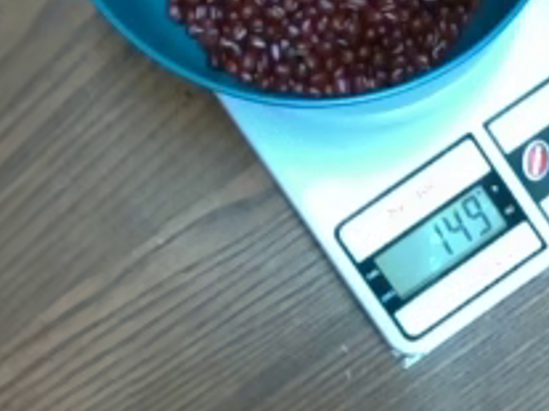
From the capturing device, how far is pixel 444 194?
0.339m

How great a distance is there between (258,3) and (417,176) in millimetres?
90

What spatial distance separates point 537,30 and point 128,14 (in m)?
0.160

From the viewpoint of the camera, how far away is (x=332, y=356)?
1.163 feet

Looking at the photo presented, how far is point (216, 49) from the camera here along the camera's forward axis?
12.63 inches

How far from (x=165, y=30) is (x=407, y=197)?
110 millimetres

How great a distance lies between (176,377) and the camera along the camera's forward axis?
1.180 feet

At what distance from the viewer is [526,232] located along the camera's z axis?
337 mm

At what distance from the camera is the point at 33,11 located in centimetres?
38.7

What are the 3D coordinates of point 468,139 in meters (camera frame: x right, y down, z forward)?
(0.078, -0.026, 0.339)

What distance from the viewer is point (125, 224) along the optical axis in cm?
37.0

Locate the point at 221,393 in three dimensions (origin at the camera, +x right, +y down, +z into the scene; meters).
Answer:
(-0.020, 0.078, 0.357)

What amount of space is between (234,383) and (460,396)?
0.093m

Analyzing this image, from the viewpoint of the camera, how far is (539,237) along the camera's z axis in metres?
0.337

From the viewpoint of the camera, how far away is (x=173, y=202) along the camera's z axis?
0.370 m

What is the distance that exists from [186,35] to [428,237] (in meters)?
0.120

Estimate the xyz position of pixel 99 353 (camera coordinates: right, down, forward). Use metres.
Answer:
(-0.070, 0.061, 0.364)
